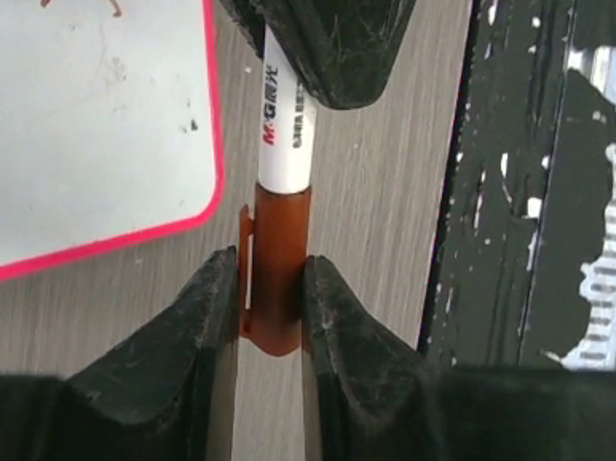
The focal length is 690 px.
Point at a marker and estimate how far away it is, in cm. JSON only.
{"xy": [280, 224], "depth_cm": 13.3}
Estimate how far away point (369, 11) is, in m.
0.110
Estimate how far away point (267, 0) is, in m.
0.100
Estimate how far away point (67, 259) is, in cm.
30.4
